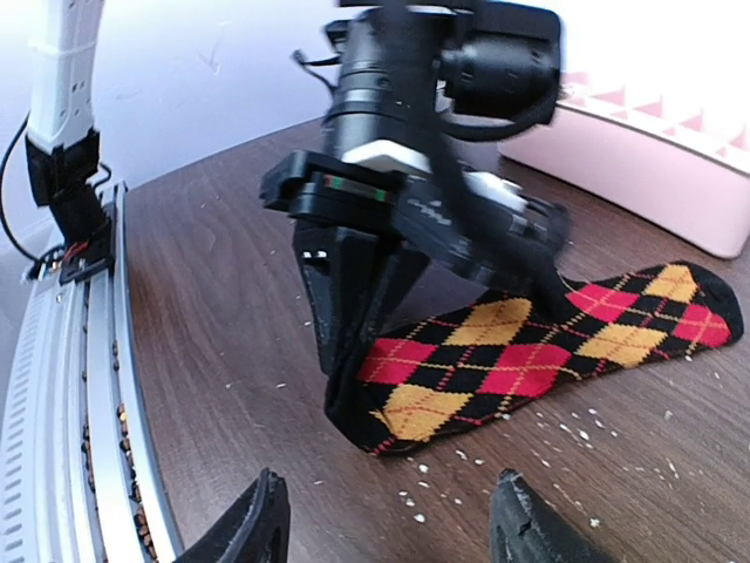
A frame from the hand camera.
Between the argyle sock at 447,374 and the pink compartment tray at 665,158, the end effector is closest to the argyle sock.
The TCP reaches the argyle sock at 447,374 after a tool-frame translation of 0.032 m right, 0.039 m down and 0.102 m forward.
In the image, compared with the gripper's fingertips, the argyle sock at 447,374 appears higher.
